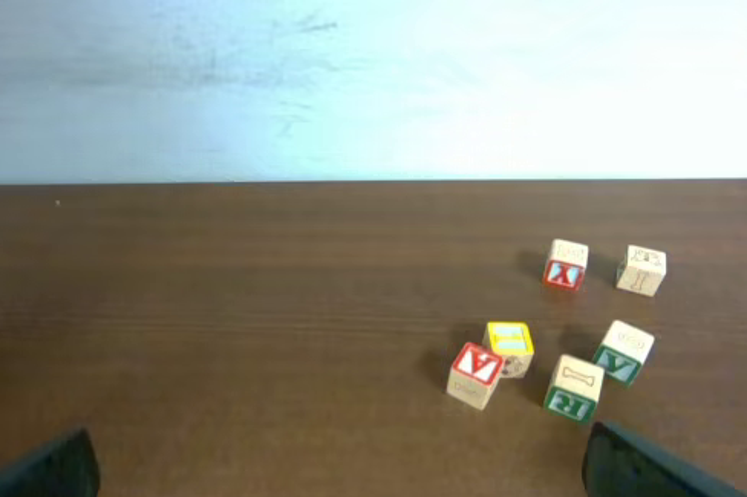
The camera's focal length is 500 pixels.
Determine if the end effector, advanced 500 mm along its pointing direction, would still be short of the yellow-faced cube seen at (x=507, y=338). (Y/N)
N
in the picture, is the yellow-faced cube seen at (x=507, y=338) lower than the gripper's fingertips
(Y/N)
N
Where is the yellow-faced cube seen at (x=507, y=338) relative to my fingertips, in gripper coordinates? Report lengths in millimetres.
right 123 mm / down 134 mm / forward 245 mm
